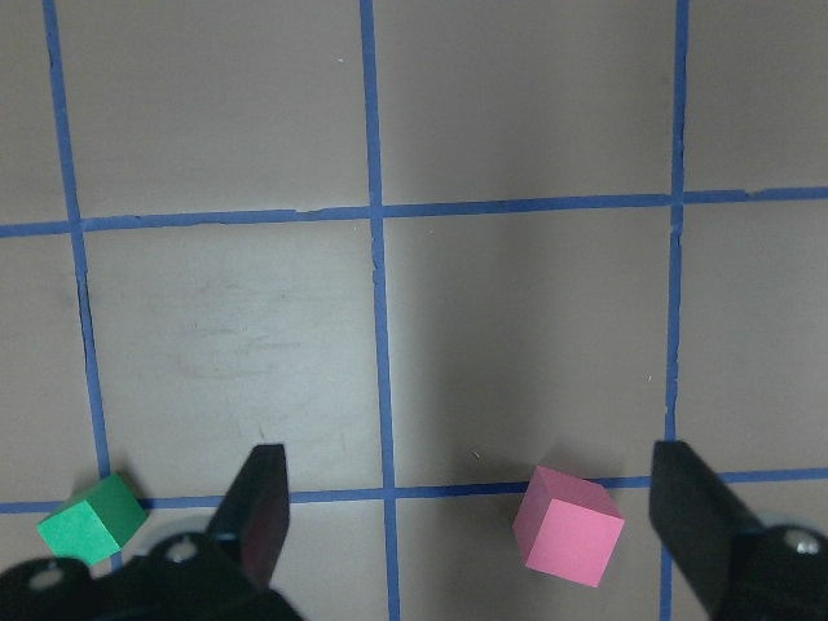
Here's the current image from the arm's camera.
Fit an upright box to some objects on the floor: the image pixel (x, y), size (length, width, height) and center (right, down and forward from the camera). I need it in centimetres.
pink cube: [568, 527], [6.5, 6.4, 6.1], [12.0, 16.7, 48.5] cm

